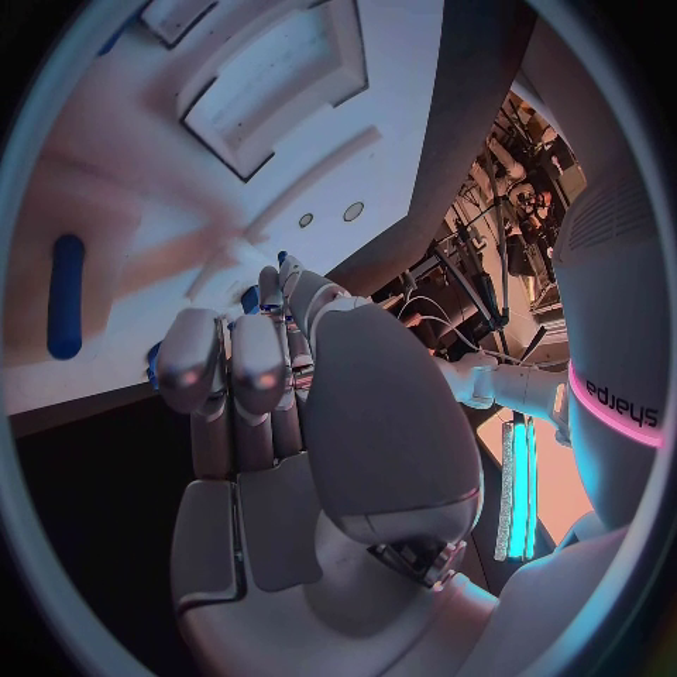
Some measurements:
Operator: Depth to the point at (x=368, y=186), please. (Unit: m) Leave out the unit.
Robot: 0.151
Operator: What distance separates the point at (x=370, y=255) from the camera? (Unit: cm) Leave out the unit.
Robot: 32.8
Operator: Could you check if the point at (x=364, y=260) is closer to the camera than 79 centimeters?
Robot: Yes
